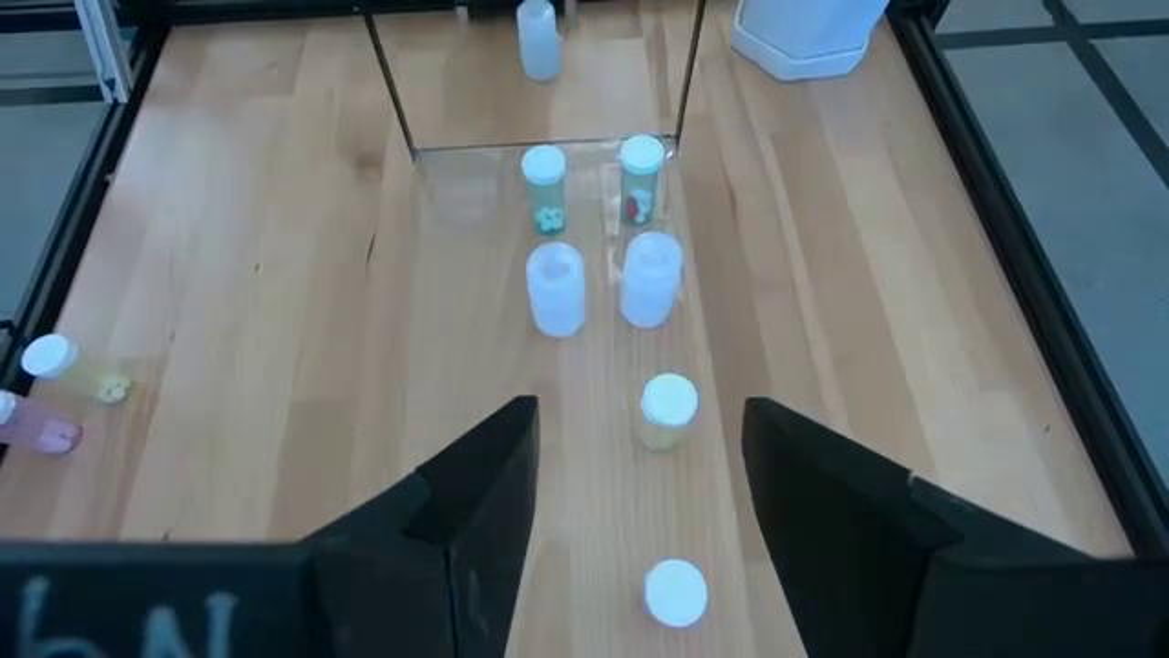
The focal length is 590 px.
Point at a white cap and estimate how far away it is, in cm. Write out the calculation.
Pixel: (676, 583)
Opposite edges: (645, 594), (707, 594)
Span in the image = 707 - 645 = 62 px
Actual span ≈ 2.6 cm
Depth = focal length × actual span / span in the image = 590 × 2.6 / 62 = 24.7 cm
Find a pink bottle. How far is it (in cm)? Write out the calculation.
Pixel: (33, 428)
Opposite edges: (33, 448), (43, 404)
Span in the image = √((43 - 33)² + (448 - 404)²) = 45 px
Actual span ≈ 2.9 cm
Depth = focal length × actual span / span in the image = 590 × 2.9 / 45 = 38.0 cm
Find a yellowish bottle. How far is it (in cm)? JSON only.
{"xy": [55, 362], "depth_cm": 35.5}
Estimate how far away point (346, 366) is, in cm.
41.6
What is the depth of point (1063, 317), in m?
0.41
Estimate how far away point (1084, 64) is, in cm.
172.0
